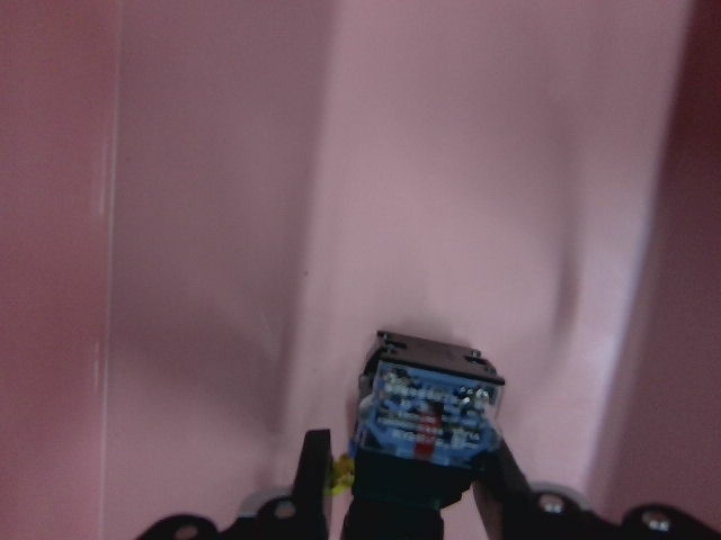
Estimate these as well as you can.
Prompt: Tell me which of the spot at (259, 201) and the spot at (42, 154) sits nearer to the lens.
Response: The spot at (42, 154).

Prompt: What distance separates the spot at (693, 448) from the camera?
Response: Around 0.167 meters.

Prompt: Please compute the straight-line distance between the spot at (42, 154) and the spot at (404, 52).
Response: Around 0.097 meters.

